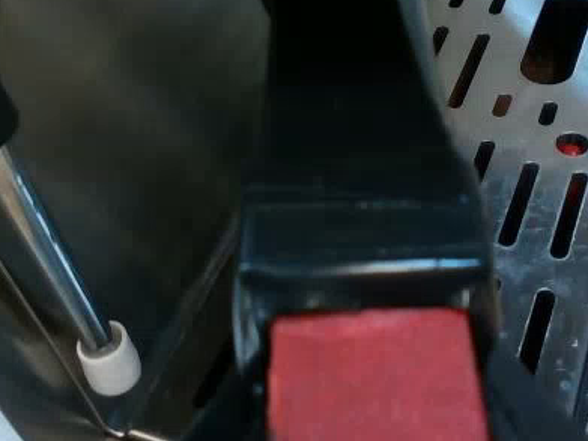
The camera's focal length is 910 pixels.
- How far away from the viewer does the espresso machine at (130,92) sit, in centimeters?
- 20.9 cm
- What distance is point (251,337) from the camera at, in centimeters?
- 9.3 cm
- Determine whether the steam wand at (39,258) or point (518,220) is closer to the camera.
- The steam wand at (39,258)
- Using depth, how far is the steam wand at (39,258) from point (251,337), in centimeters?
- 10.5 cm
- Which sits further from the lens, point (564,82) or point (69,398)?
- Point (564,82)
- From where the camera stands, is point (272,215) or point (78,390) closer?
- Point (272,215)
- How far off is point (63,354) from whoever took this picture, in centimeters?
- 21.2 cm
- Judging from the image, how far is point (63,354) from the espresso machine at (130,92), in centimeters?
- 6.2 cm
